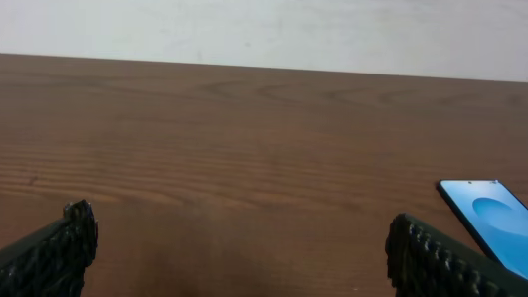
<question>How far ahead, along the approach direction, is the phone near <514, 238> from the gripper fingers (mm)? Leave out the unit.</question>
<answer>147</answer>
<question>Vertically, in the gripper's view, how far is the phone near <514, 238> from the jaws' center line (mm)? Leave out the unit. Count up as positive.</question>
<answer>-158</answer>
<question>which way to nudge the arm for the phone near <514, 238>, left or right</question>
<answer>right</answer>
